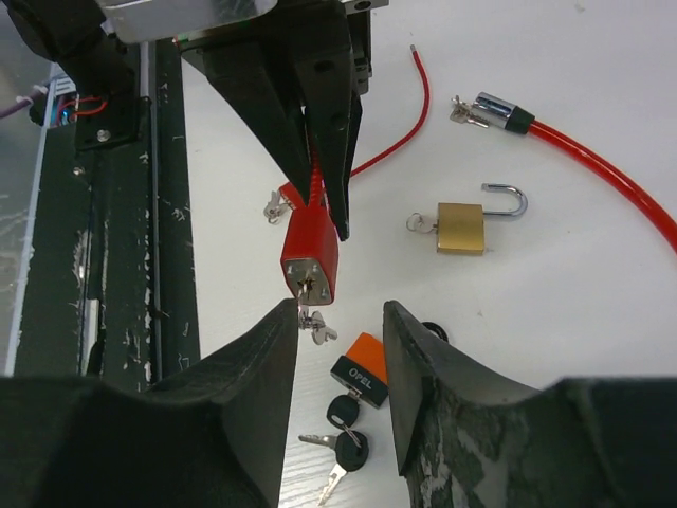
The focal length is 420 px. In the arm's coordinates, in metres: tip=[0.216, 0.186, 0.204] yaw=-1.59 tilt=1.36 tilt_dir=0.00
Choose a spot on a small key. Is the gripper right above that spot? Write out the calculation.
Small key: pixel (351, 455)
Where the gripper would land: (363, 394)
Gap right in the image ≈ -0.010 m
Gap up in the image ≈ -0.040 m
Image right, in the arm's axes = (cos(yaw), sin(yaw)) = (cos(-1.59), sin(-1.59)) = (-0.019, -1.000)
Image up, in the arm's axes = (-sin(yaw), cos(yaw)) = (1.000, -0.019)
Move = gap right × image right + gap up × image up = -0.010 × (-0.019, -1.000) + (-0.040) × (1.000, -0.019) = (-0.040, 0.011) m
Target = tip + move = (0.216, 0.186) + (-0.040, 0.011) = (0.176, 0.197) m
Distance to move = √((-0.040)² + 0.011²) = 0.041 m
Lined up (within 0.02 m)? 0.041 ≥ 0.02, so no
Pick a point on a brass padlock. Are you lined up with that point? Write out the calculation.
Brass padlock: pixel (459, 227)
Where the gripper would land: (363, 394)
Gap right in the image ≈ 0.086 m
Gap up in the image ≈ 0.142 m
Image right, in the arm's axes = (cos(yaw), sin(yaw)) = (cos(-1.59), sin(-1.59)) = (-0.019, -1.000)
Image up, in the arm's axes = (-sin(yaw), cos(yaw)) = (1.000, -0.019)
Move = gap right × image right + gap up × image up = 0.086 × (-0.019, -1.000) + 0.142 × (1.000, -0.019) = (0.140, -0.089) m
Target = tip + move = (0.216, 0.186) + (0.140, -0.089) = (0.356, 0.097) m
Distance to move = √(0.140² + (-0.089)²) = 0.166 m
Lined up (within 0.02 m)? 0.166 ≥ 0.02, so no
